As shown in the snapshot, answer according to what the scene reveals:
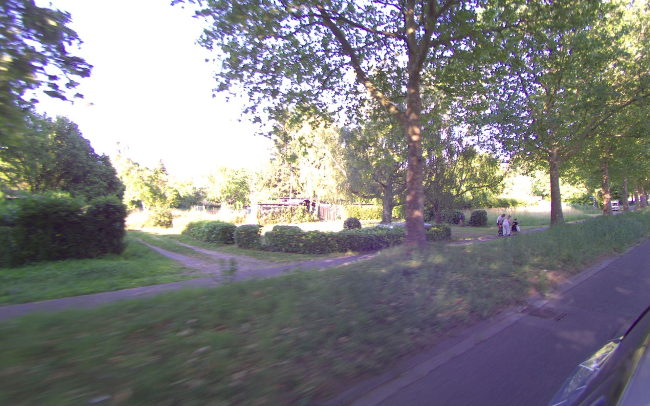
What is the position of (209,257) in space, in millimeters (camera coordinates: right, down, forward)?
(-4723, 2381, 14309)

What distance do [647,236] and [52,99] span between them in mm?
20246

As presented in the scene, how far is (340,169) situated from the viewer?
26.5 m

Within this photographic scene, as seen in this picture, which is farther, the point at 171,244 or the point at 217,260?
the point at 171,244

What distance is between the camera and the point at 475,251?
807cm

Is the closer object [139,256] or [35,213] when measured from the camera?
[35,213]

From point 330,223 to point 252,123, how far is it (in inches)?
917

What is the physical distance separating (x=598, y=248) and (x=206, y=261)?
42.9 feet

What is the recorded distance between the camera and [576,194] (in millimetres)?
74258

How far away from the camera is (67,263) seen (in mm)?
12076

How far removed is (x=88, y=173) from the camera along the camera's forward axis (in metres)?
36.6

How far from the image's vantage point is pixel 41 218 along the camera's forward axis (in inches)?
481

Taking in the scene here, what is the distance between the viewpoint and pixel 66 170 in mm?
36879

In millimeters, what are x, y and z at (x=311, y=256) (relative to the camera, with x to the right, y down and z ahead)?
(-384, 2406, 14514)

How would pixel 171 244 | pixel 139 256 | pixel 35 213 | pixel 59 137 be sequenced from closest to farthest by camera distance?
pixel 35 213 < pixel 139 256 < pixel 171 244 < pixel 59 137

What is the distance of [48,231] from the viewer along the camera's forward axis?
12480mm

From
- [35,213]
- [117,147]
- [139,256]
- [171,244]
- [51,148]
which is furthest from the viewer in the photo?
[117,147]

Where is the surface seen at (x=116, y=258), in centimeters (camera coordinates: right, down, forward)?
(-808, 229, 1334)

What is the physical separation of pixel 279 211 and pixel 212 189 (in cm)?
1434

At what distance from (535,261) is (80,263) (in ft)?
46.7

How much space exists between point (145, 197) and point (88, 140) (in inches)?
586

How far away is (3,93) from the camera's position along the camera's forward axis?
7144mm
